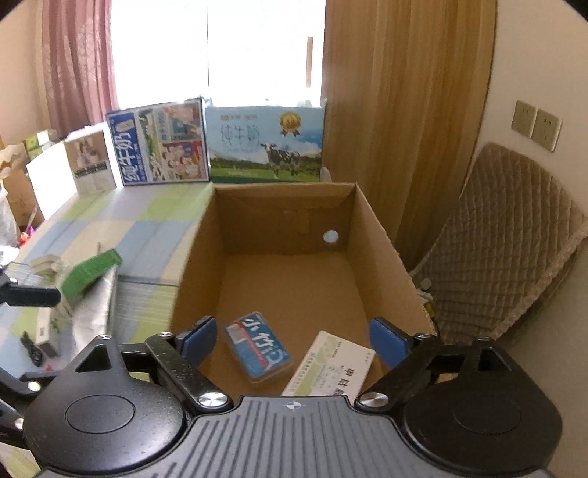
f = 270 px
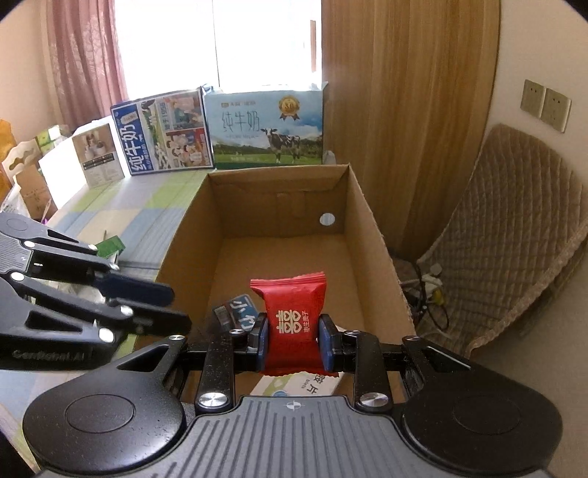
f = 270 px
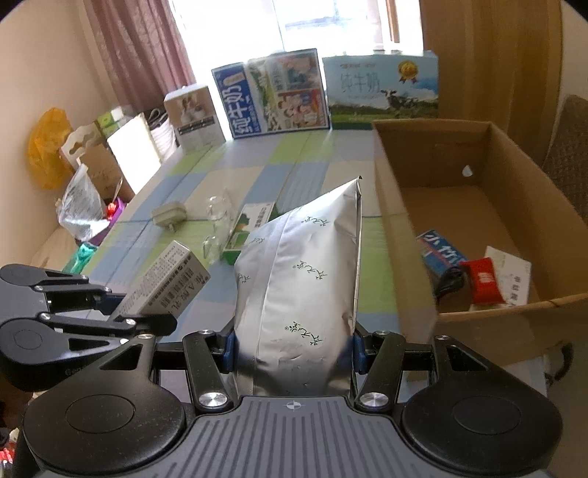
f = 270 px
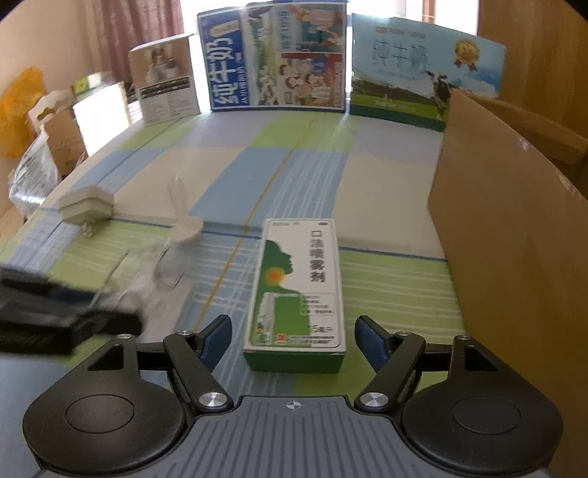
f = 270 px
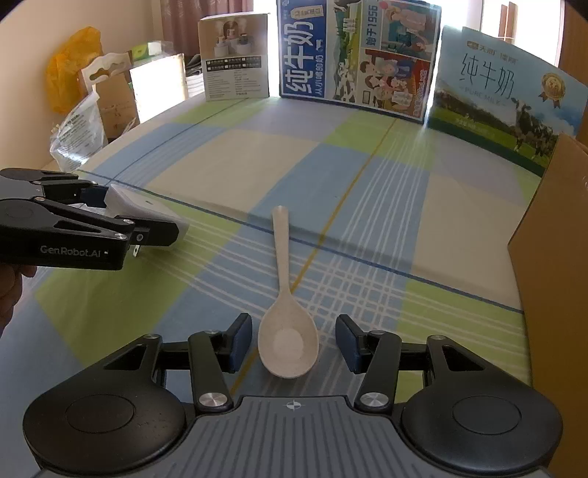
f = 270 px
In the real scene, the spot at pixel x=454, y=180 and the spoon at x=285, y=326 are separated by 0.274 metres, point to point.
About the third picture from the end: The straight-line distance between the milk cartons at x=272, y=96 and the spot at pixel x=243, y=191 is 0.285 metres.
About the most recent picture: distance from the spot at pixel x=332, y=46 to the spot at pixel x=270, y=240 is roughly 0.376 metres
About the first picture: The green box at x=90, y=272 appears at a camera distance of 0.319 metres.
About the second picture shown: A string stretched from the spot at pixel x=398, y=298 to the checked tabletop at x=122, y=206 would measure 0.636 metres.
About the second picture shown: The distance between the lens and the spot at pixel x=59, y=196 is 0.993 metres.
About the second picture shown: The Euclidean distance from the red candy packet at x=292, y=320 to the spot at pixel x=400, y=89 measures 0.698 metres.
